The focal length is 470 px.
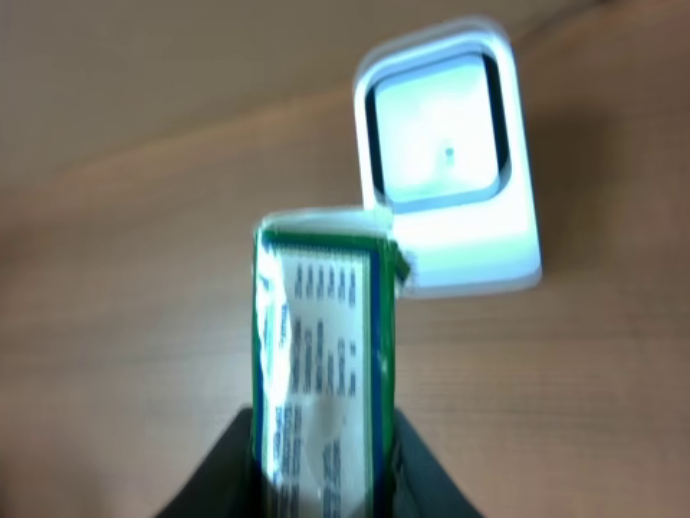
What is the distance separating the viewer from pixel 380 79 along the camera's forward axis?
0.266 m

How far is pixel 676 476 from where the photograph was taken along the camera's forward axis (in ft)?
0.725

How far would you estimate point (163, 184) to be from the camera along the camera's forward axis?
0.455 m

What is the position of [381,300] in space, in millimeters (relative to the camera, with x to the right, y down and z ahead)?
(6, 7, 78)

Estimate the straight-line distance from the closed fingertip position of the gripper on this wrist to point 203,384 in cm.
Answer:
27.9

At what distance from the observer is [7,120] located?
48.1 cm

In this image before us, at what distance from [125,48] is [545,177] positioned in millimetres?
350

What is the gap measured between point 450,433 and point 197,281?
235mm

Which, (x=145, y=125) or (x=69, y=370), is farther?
(x=145, y=125)

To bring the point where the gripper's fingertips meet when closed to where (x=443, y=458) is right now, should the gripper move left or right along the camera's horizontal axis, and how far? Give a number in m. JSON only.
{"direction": "right", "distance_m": 0.059}

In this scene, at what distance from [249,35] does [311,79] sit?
0.214 ft

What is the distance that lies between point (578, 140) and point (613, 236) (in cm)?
6.9

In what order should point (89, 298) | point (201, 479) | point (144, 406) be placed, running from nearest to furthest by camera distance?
point (201, 479), point (144, 406), point (89, 298)

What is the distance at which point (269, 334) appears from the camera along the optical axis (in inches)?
2.97

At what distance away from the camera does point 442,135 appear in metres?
0.251

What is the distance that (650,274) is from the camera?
0.840 feet

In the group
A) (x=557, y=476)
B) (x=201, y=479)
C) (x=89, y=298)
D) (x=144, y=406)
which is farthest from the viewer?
(x=89, y=298)

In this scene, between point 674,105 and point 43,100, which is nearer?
point 674,105

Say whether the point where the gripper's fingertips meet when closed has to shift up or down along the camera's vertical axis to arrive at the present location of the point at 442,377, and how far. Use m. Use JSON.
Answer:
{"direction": "down", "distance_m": 0.036}

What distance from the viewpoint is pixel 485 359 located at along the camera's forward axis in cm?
27.3

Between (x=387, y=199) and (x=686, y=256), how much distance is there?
0.160 m

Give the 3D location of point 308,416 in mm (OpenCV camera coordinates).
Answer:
(-6, 25, 73)

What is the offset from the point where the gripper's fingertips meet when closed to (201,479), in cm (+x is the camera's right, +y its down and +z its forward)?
(-1.5, -0.4, -3.2)

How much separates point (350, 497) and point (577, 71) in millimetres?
333

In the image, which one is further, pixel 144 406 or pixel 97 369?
pixel 97 369

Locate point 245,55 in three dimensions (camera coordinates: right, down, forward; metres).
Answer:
(-0.085, -0.173, 0.391)

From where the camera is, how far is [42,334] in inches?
17.61
